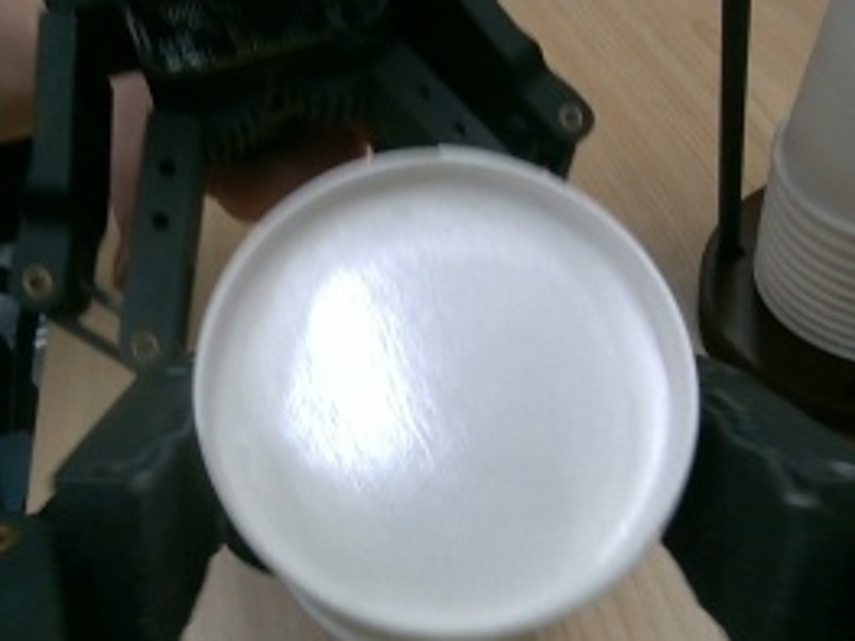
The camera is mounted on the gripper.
> How wide is the white cup @ (447, 385), for grasping purposes?
Close to 56 mm.
